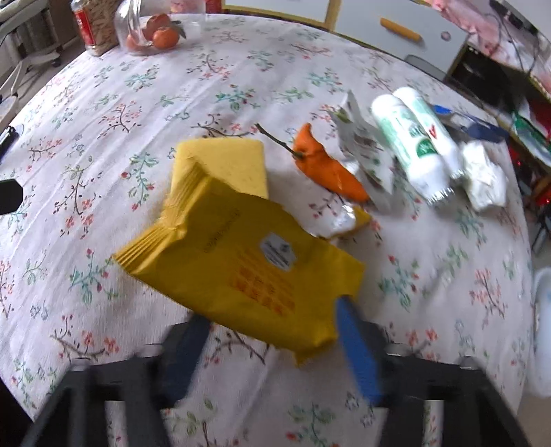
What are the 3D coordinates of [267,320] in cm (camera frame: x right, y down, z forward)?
(-0.3, 3.7, 9.1)

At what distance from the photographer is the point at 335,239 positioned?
15.6 centimetres

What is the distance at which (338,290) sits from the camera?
12.3 centimetres

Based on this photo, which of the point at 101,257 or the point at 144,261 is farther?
the point at 101,257

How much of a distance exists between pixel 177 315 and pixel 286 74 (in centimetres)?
26.5

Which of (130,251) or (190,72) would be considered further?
(190,72)

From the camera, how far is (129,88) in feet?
0.630

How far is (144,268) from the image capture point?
0.063 metres

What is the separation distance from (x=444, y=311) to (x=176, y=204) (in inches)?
7.76

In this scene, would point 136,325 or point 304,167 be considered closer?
point 136,325

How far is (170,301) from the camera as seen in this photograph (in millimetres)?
124

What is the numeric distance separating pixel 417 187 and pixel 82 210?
0.882ft

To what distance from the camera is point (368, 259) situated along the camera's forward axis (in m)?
0.154

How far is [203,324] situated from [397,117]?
0.225 m

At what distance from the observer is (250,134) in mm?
184

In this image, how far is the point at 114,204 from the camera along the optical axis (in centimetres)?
13.7

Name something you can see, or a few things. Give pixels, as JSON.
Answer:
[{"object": "yellow wrapper", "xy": [241, 271]}]

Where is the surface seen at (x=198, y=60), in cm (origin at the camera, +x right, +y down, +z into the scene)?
(-9.3, -20.9, 22.4)
